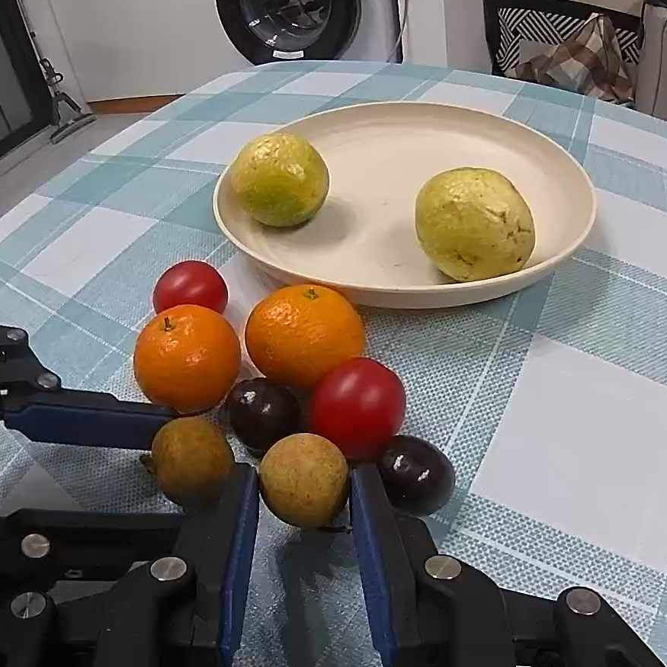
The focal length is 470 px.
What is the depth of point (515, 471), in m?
0.144
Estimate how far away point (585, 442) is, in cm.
14.4
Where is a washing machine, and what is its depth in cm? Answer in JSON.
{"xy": [337, 5], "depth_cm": 100.9}
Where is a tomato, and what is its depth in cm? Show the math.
Pixel: (357, 405)
Opposite edges: (321, 379), (395, 433)
Apparent size = √((395 − 321)² + (433 − 379)²) = 92 px
Actual size ≈ 2.8 cm
Depth = focal length × actual size ÷ apparent size = 470 × 2.8 ÷ 92 = 14.3 cm
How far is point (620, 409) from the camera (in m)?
0.149
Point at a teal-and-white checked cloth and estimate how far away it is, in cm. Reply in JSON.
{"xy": [662, 425], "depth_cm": 14.1}
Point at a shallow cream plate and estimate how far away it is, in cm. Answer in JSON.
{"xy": [357, 246], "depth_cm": 22.7}
